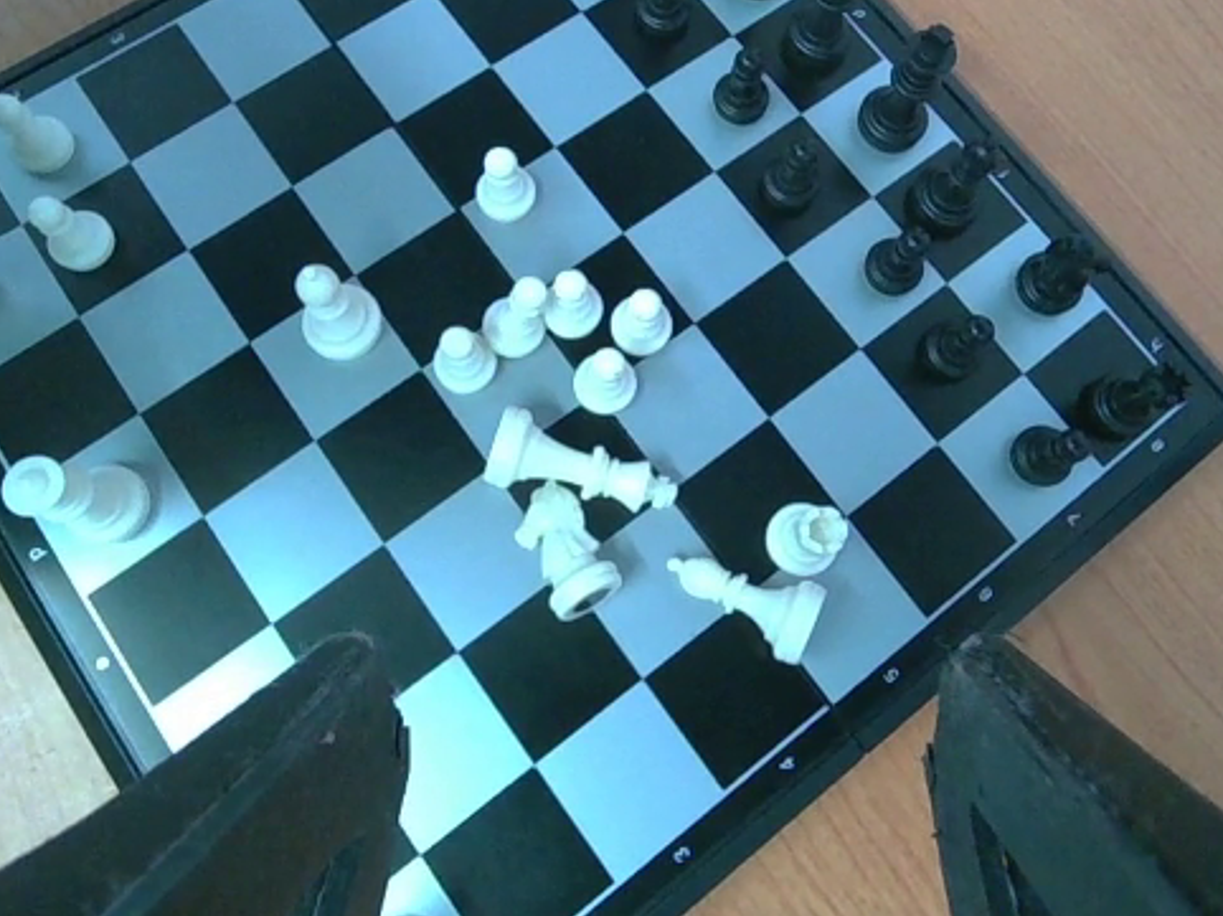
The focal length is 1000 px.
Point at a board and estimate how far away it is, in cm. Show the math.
Position in the image: (295, 107)
Endpoints: (81, 713), (888, 6)
Apparent size = √((888 − 81)² + (713 − 6)²) = 1073 px
Real size ≈ 28.3 cm
Depth = focal length × real size ÷ apparent size = 1000 × 28.3 ÷ 1073 = 26.4 cm
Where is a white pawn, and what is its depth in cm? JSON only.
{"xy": [82, 242], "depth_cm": 25.2}
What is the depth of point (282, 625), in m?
0.235
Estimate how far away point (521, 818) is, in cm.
22.7
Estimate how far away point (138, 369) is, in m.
0.250
